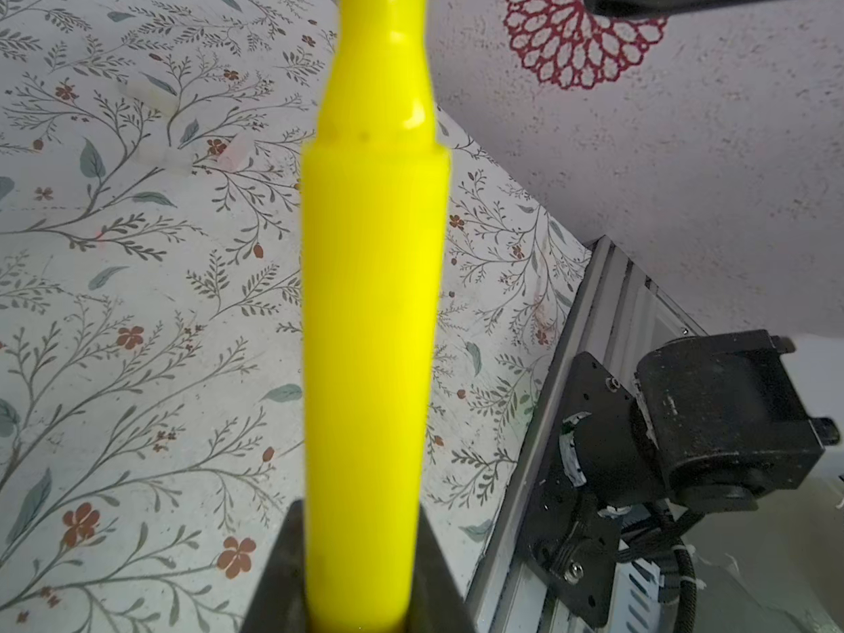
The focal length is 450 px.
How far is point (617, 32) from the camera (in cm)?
47.4
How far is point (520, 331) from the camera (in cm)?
41.7
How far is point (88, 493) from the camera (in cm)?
21.6
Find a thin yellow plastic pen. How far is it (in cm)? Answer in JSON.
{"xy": [377, 167], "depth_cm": 4.7}
